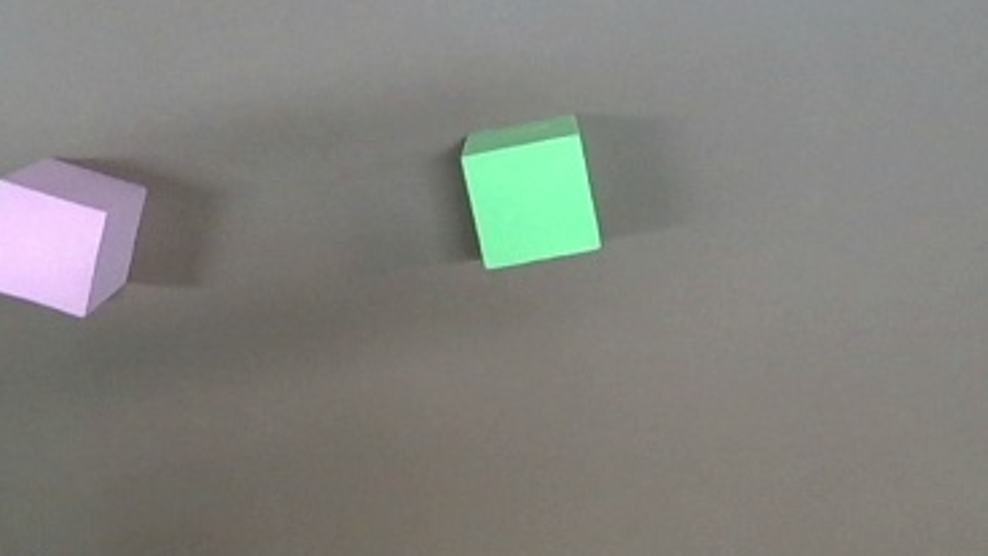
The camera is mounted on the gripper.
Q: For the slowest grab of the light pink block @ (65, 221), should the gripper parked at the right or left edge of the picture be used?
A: right
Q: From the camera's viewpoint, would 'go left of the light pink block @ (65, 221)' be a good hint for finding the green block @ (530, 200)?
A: no
